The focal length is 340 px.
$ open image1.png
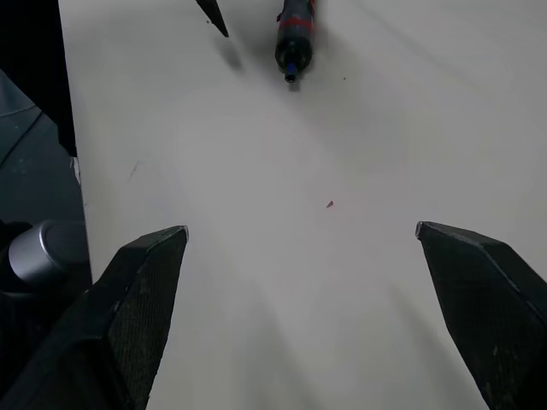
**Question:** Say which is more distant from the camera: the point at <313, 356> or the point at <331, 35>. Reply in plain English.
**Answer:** It would be the point at <331, 35>.

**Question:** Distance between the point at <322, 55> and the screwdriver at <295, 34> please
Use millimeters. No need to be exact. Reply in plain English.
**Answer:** approx 40 millimeters

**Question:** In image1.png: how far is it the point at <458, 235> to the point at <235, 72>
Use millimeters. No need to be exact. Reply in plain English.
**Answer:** They're about 278 millimeters apart.

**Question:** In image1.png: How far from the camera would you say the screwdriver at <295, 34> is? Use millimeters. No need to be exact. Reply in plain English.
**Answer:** Its depth is about 287 millimeters.

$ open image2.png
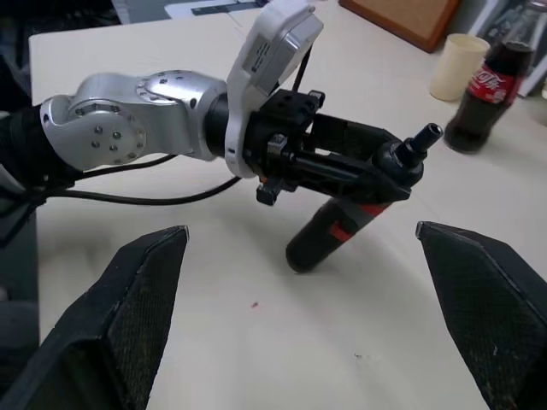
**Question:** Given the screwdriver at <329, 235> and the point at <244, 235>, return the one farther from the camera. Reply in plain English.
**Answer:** The point at <244, 235> is the farther one.

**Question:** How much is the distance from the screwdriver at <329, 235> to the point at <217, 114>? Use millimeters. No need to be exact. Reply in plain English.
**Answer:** I'd say 123 millimeters.

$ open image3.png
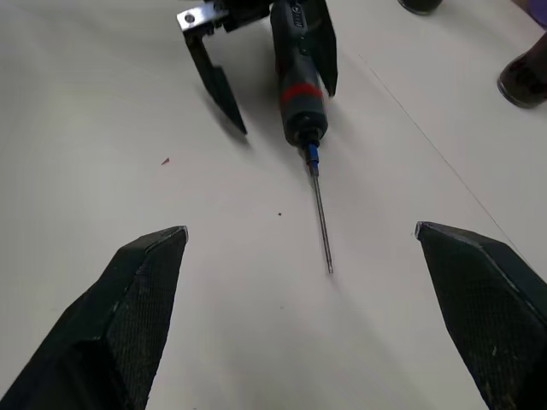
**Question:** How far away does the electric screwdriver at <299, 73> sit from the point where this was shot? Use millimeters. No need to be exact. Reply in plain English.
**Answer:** It's 262 millimeters away.

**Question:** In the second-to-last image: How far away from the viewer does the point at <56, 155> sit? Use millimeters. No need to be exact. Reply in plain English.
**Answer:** Somewhere near 240 millimeters.

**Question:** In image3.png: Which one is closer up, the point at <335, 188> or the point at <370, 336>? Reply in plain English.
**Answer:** Pretty sure it's the point at <370, 336>.

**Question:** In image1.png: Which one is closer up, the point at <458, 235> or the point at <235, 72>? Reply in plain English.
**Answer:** I'd say the point at <458, 235>.

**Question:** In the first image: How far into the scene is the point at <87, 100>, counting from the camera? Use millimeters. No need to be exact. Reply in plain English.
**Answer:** The depth is 315 millimeters.

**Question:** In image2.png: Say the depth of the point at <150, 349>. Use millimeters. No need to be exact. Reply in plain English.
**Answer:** Looks like 73 millimeters.

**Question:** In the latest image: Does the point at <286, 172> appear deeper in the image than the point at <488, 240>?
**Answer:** yes

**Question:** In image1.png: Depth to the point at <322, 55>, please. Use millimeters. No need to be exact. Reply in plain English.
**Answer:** About 316 millimeters from the camera.

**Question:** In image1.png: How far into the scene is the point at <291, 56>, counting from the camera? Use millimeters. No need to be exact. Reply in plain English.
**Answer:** About 287 millimeters.

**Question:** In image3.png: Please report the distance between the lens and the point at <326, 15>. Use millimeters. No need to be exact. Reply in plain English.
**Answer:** 245 millimeters from the camera.

